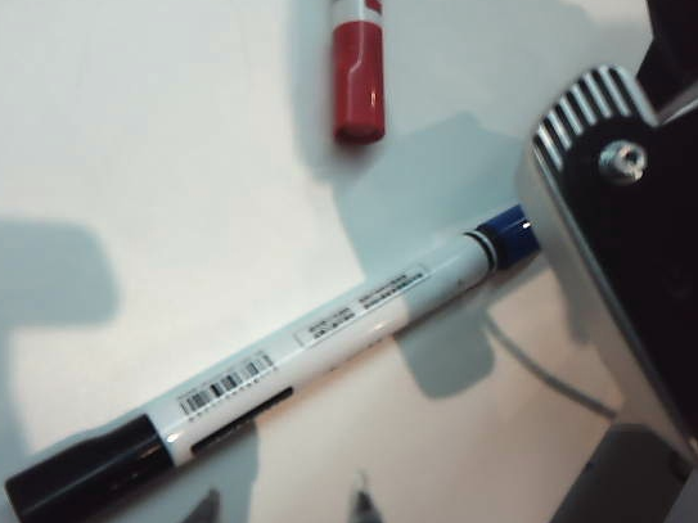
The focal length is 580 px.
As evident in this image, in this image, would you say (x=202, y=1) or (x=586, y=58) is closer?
(x=202, y=1)

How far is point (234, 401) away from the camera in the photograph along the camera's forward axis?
139mm

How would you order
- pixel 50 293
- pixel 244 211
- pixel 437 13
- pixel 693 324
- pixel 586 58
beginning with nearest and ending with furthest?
pixel 693 324 < pixel 50 293 < pixel 244 211 < pixel 437 13 < pixel 586 58

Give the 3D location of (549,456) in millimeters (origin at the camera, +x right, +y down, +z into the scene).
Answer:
(66, 65, 192)

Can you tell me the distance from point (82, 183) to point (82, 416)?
0.184ft

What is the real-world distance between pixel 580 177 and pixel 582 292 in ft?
0.061

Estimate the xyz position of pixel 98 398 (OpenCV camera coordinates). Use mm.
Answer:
(-59, 33, 137)

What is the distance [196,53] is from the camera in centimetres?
16.0

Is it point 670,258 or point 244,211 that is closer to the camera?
point 670,258

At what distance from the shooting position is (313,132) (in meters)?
0.172

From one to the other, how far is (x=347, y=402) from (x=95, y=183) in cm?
8.8

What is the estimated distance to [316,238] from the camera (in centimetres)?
16.7

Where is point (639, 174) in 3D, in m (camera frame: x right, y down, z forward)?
(0.044, -0.013, 0.090)

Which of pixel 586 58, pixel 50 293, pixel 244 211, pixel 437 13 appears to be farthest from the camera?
pixel 586 58

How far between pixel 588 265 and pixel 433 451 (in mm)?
100

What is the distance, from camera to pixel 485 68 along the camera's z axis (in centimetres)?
20.4

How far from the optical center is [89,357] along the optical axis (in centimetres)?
13.8

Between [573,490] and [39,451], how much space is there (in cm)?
16.2

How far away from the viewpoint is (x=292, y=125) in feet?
0.555

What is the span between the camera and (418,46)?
7.58 inches

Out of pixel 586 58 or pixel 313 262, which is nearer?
pixel 313 262

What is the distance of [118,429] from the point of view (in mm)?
130
